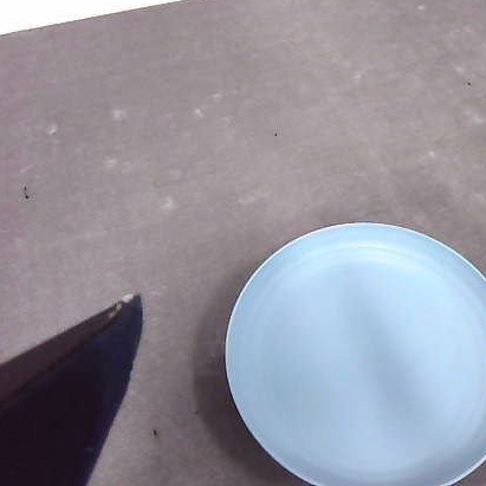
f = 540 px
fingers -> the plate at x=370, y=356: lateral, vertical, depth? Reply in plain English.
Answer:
Looks like 3.7 centimetres to the right, 16.8 centimetres down and 21.0 centimetres forward.
